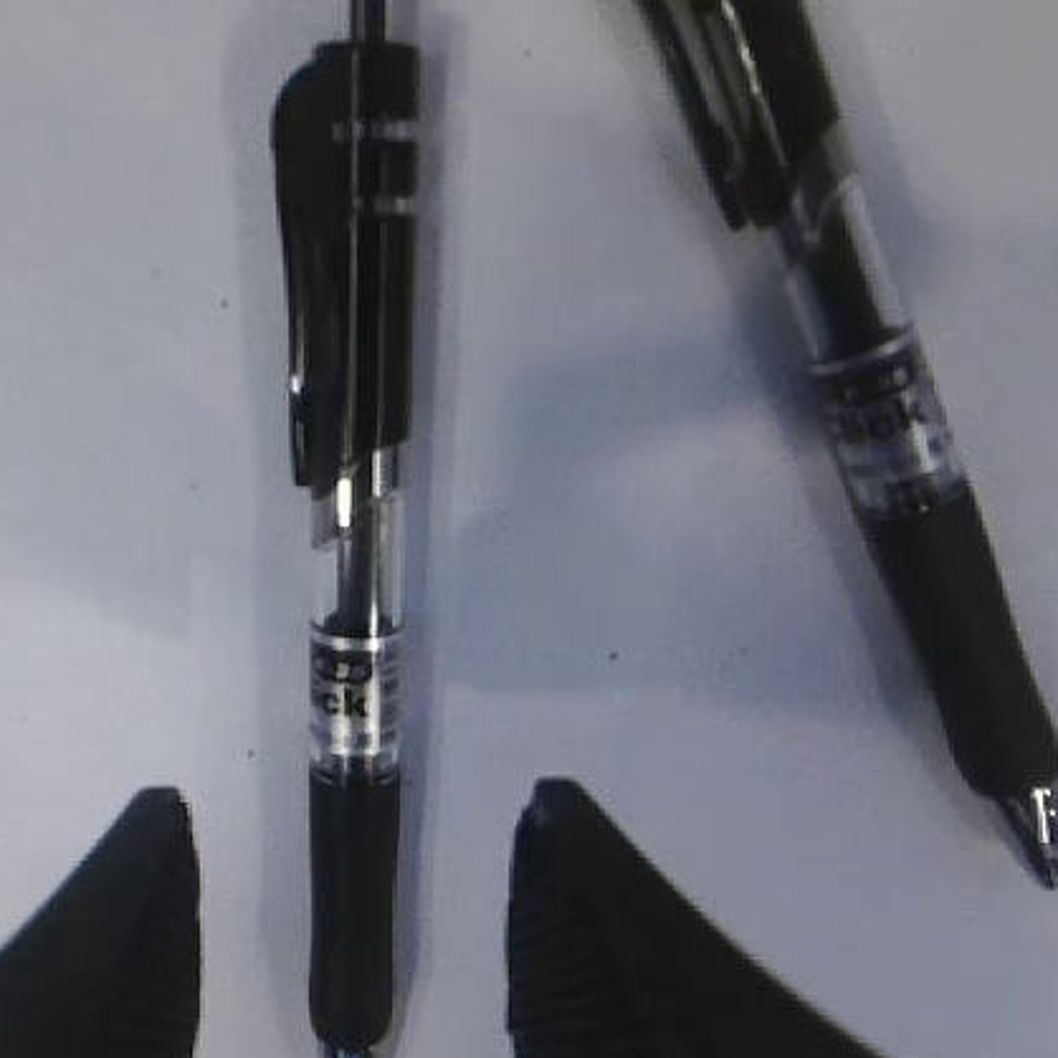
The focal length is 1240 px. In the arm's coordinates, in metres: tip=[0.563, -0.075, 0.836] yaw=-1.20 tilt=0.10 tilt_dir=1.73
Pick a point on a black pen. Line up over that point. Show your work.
Black pen: pixel (747, 74)
Going straight down, the gripper lands at: (364, 674)
Offset right in the picture ~ 0.038 m
Offset up in the picture ~ 0.066 m
Picture right, in the arm's axes = (cos(yaw), sin(yaw)) = (cos(-1.20), sin(-1.20)) = (0.362, -0.932)
Picture up, in the arm's axes = (-sin(yaw), cos(yaw)) = (0.932, 0.362)
Move = offset right * picture right + offset up * picture up = 0.038 * (0.362, -0.932) + 0.066 * (0.932, 0.362) = (0.075, -0.012) m
Goal = tip + move = (0.563, -0.075) + (0.075, -0.012) = (0.638, -0.087) m
Length of the move = sqrt(0.075**2 + (-0.012)**2) = 0.076 m
Lined up before moving (within 0.02 m)? 0.076 >= 0.02, so no
